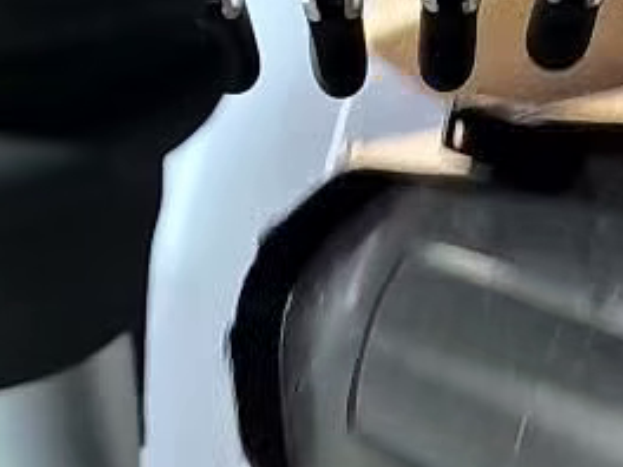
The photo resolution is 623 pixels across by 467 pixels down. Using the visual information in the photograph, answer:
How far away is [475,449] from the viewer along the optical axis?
19.0 cm

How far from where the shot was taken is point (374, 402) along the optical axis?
0.750ft

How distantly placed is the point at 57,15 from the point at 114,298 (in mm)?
24

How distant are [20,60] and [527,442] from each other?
0.157m

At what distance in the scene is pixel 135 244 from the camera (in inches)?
2.52

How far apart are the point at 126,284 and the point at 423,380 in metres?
0.161

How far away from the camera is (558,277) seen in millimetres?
185

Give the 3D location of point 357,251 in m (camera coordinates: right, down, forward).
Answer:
(0.017, 0.006, 0.261)

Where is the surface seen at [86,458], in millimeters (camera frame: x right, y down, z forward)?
(-20, 20, 70)

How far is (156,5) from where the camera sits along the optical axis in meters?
0.056

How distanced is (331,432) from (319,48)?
133mm

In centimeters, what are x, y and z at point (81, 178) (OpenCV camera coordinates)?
(-1.6, -0.4, 5.7)

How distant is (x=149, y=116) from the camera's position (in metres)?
0.059

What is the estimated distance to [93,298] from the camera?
0.063 m

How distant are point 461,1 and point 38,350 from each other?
0.391 ft

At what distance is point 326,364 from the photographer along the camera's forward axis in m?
0.256

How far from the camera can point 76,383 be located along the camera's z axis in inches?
2.59
